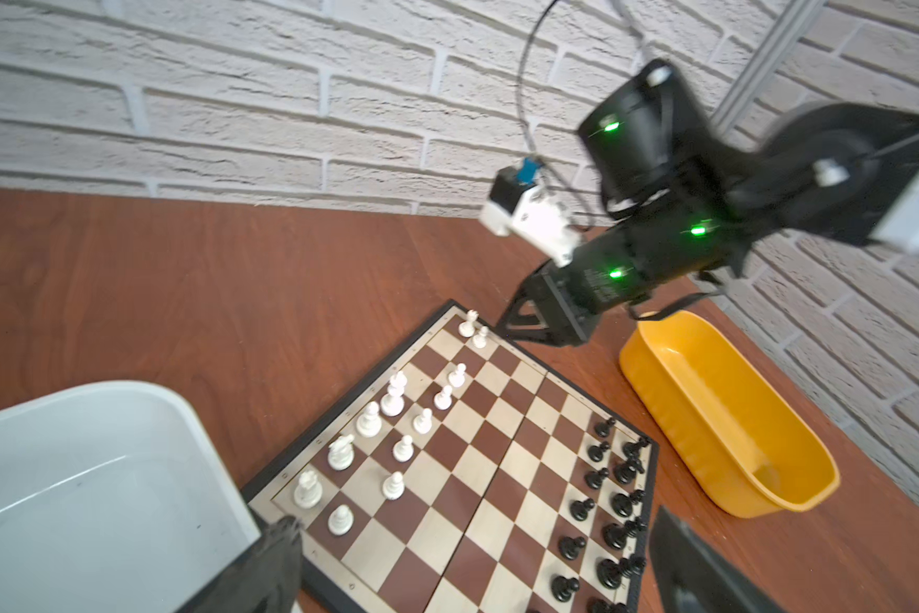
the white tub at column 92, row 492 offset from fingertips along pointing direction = 0.103 m
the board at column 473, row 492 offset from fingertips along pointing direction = 0.147 m
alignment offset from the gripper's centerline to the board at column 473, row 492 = 0.001 m to the left, 0.161 m down
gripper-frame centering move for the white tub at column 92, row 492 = 0.250 m to the left, 0.104 m down
